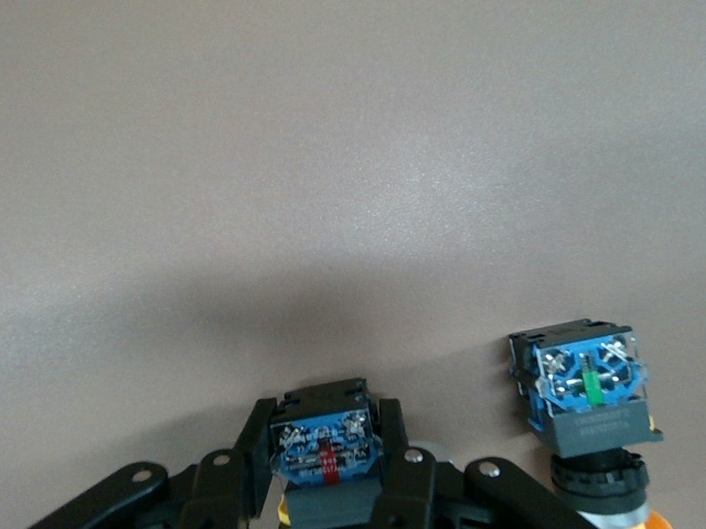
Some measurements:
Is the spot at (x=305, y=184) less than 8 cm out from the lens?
No
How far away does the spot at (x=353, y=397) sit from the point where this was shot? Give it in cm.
Approx. 14.7 cm
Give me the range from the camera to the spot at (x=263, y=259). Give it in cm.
Approx. 16.1 cm
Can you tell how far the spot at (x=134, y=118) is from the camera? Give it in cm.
Approx. 15.9 cm
